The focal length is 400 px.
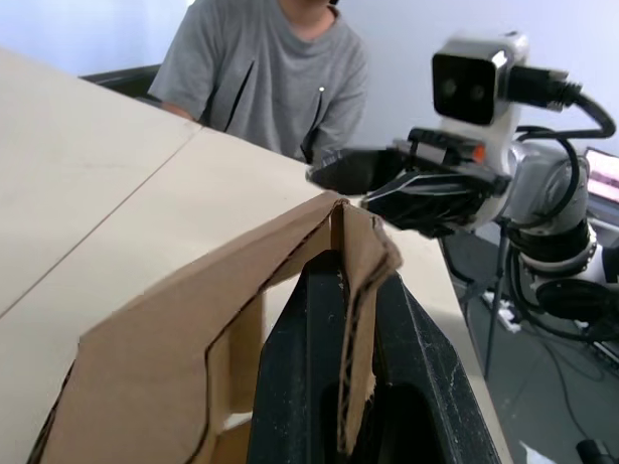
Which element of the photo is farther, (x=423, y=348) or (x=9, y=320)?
(x=9, y=320)

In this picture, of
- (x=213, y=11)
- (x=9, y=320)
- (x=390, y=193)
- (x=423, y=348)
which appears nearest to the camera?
(x=423, y=348)

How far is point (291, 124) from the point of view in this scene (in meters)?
0.93

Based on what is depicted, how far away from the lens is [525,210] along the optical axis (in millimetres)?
300

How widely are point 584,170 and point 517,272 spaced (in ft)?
0.41

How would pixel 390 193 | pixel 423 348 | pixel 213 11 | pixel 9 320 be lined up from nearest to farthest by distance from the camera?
pixel 423 348 → pixel 390 193 → pixel 9 320 → pixel 213 11

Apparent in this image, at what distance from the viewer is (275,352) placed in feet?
0.22

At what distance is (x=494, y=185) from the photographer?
219 mm

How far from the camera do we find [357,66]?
0.92 m

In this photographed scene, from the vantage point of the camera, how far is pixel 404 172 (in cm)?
24.2

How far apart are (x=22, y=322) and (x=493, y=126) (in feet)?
1.07

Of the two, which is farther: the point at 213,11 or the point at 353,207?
the point at 213,11

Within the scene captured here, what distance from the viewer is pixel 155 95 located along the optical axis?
35.18 inches

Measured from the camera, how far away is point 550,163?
0.28 meters

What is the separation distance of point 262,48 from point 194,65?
0.15 m

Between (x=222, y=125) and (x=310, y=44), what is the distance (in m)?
0.27

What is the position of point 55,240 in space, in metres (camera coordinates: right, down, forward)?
(-0.216, 0.007, 0.331)

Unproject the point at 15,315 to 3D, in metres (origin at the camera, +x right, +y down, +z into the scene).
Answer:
(-0.201, 0.057, 0.265)

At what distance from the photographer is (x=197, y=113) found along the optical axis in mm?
903

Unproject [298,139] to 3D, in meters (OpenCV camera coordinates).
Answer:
(-0.026, -0.223, 0.949)

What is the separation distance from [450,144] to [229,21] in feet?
2.60

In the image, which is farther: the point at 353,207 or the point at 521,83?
the point at 521,83

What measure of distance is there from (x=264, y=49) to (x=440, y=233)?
771mm
